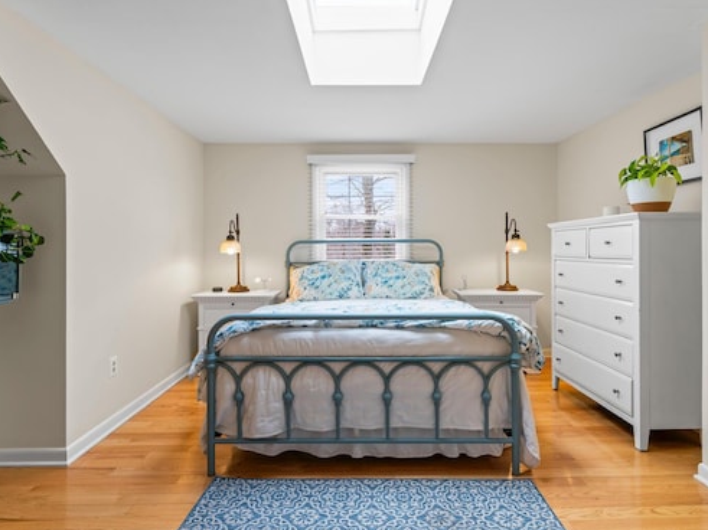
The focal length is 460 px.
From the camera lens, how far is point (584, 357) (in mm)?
3104

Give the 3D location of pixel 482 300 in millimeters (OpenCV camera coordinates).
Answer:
(1184, 326, 4199)

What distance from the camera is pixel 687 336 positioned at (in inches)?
98.7

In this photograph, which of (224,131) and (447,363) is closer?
(447,363)

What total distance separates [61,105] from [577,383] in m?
3.62

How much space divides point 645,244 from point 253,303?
9.86 feet

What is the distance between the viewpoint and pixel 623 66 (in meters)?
2.74

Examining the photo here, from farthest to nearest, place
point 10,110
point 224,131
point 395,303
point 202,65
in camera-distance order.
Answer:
point 224,131
point 395,303
point 202,65
point 10,110

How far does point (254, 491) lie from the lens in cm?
213

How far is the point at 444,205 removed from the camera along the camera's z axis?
4.66 metres

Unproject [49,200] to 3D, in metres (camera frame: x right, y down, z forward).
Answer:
(-1.59, -0.34, 2.45)

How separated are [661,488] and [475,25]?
238 cm

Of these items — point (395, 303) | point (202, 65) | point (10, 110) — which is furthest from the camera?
point (395, 303)

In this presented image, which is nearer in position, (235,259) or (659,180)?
(659,180)

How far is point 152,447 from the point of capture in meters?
2.66

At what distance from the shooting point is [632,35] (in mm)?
2337

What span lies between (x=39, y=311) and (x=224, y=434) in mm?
1165

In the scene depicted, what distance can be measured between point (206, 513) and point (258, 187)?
3.27 metres

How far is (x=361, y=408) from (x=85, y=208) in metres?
1.90

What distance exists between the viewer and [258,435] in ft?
7.69

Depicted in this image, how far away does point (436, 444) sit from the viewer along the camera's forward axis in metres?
2.33

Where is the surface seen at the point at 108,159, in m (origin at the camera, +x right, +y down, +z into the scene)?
(-1.51, -0.65, 2.89)
